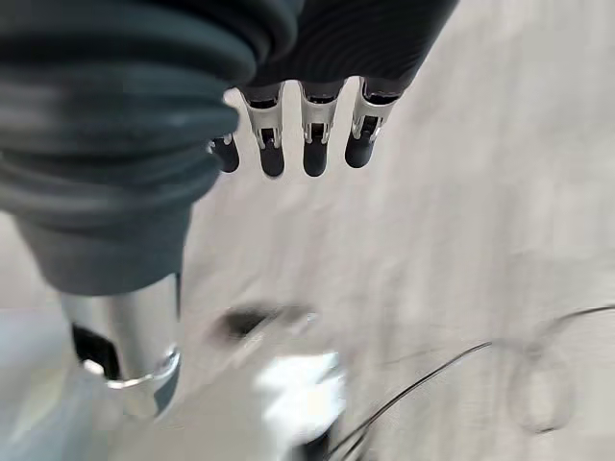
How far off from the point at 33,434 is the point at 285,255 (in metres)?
0.451

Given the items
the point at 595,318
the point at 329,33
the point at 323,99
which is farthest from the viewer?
the point at 595,318

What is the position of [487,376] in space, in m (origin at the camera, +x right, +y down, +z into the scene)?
(0.350, 0.237, 0.548)

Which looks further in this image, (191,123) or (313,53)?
(313,53)

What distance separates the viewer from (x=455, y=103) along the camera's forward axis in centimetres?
63.7

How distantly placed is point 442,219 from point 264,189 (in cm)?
36.4

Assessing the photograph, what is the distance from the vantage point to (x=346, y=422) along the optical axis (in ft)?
1.853

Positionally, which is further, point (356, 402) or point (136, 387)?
point (356, 402)

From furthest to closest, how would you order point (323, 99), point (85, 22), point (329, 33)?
point (323, 99), point (329, 33), point (85, 22)

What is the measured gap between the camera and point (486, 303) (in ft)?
1.854

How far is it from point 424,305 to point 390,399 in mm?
184

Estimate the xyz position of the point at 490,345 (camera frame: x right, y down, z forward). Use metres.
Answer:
(0.359, 0.183, 0.553)

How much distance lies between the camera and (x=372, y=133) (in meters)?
0.146

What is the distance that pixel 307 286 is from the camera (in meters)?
0.605

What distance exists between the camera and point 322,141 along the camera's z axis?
0.517 feet

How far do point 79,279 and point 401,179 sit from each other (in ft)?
2.104

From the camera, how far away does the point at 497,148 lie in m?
0.614

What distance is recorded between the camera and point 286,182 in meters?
0.637

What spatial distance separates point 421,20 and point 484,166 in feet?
2.147

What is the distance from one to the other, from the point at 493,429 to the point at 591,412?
0.171m

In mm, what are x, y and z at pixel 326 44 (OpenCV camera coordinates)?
(8, -48, 73)

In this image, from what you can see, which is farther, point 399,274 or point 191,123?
point 399,274

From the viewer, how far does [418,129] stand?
2.089 feet
